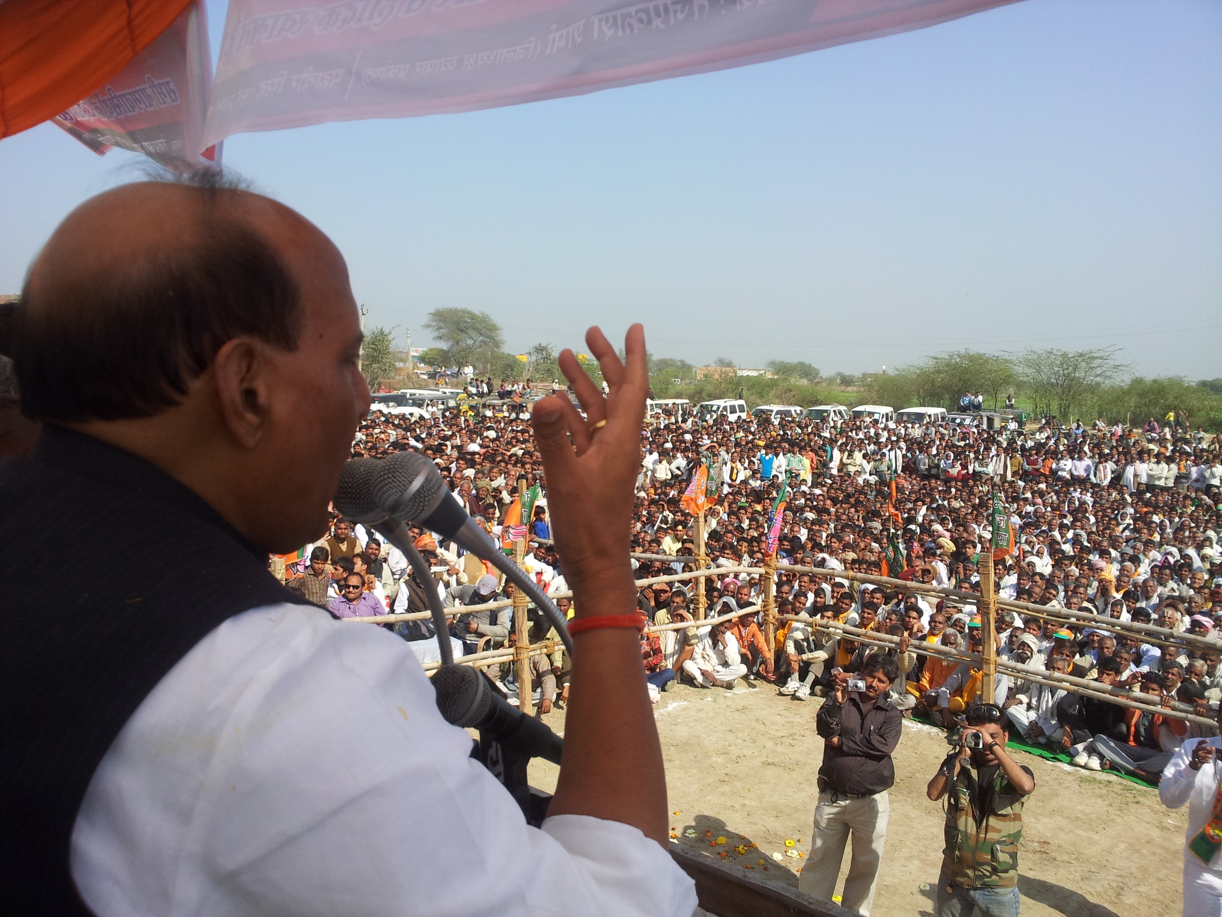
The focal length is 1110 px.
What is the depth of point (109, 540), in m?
0.714
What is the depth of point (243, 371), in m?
0.776
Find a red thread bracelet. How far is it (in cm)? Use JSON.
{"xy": [606, 623], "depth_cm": 87.2}
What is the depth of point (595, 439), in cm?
88.2
